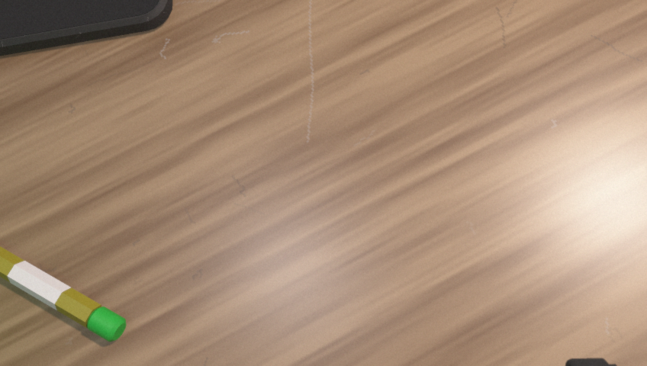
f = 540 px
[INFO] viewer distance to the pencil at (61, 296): 161 millimetres
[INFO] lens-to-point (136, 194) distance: 176 millimetres
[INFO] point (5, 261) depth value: 165 millimetres
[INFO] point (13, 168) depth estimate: 182 millimetres
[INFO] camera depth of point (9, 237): 175 millimetres
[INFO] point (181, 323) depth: 163 millimetres
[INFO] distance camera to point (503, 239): 163 millimetres
